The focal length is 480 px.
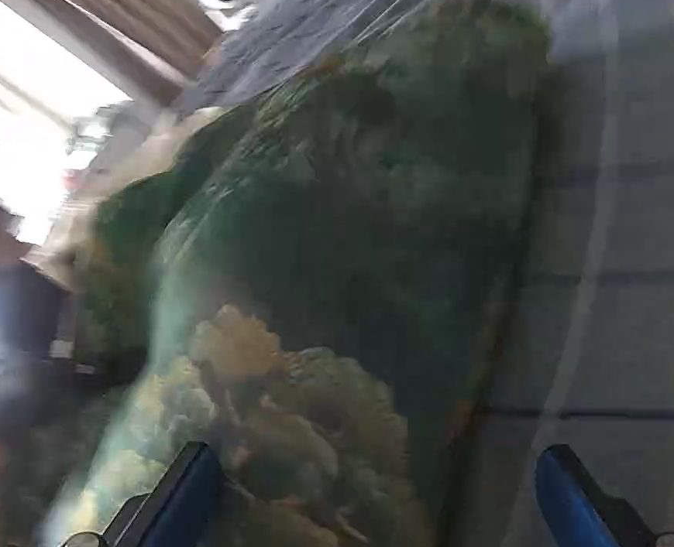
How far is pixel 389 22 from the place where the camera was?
15.43 inches

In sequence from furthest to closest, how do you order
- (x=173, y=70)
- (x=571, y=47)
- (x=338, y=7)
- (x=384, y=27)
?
(x=173, y=70), (x=338, y=7), (x=384, y=27), (x=571, y=47)

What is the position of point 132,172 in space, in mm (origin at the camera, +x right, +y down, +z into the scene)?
(-287, -144, 616)

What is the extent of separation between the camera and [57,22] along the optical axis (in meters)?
1.69

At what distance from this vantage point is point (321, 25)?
1.791ft

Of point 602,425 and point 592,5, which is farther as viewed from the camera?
point 592,5

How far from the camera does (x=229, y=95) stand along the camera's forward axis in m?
0.63

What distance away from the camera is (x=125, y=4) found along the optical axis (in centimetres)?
180.1

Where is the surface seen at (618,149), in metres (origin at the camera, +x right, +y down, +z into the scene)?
(0.098, -0.046, 0.143)

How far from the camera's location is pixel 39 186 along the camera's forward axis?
2.29 m

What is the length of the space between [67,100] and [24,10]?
1.981 ft

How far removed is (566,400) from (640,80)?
0.14 m

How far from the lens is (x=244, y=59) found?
2.381 ft

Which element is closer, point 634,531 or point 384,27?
point 634,531

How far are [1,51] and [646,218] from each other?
9.316ft

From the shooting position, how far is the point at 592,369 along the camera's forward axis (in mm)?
113

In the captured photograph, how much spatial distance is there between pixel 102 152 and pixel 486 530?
86.57 inches

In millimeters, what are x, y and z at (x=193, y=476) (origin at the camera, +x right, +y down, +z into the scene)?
(-31, 43, 92)

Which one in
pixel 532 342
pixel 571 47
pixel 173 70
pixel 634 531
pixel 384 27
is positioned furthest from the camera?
pixel 173 70

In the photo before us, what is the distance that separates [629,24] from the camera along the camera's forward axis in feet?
0.59

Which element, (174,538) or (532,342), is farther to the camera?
(532,342)

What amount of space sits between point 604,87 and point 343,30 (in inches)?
14.31

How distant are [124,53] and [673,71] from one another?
229.5 cm
